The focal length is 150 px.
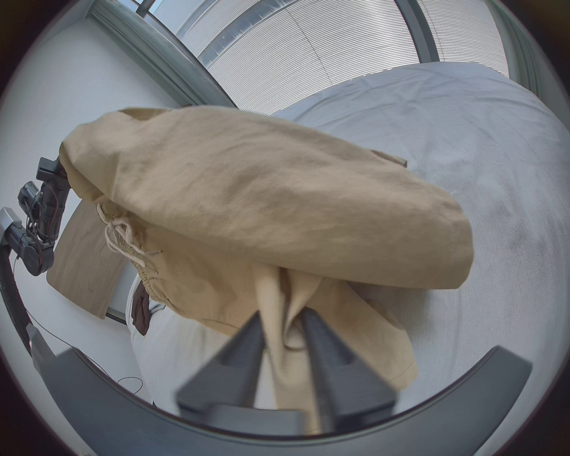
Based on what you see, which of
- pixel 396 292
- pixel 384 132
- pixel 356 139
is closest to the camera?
pixel 396 292

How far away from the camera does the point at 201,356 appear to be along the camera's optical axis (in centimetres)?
16.9

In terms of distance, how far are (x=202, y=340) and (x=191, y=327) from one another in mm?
46

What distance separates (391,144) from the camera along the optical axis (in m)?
0.191

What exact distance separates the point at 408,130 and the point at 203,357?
48.1 centimetres

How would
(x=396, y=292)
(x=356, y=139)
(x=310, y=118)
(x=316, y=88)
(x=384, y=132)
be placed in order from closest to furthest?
1. (x=396, y=292)
2. (x=384, y=132)
3. (x=356, y=139)
4. (x=310, y=118)
5. (x=316, y=88)

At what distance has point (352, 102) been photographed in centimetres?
36.1

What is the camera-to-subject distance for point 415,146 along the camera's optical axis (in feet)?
0.533

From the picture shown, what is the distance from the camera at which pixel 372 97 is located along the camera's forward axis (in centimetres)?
32.1

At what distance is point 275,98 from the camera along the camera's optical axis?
0.905m

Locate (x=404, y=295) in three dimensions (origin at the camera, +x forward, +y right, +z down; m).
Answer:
(0.101, 0.100, 0.057)

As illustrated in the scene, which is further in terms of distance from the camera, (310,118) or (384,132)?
(310,118)

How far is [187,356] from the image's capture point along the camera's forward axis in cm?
18.0

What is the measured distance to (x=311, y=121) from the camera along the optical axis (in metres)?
0.413

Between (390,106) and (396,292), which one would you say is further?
(390,106)

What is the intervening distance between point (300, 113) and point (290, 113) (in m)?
0.128

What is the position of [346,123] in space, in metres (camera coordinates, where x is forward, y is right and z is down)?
(0.298, 0.143, -0.242)

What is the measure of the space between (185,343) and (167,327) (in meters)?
0.099

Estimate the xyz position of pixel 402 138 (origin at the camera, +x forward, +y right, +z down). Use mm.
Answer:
(185, 187, -142)

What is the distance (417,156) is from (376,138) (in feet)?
0.289

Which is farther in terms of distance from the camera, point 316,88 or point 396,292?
point 316,88

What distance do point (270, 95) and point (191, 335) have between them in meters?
1.335

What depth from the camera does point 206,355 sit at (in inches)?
6.58
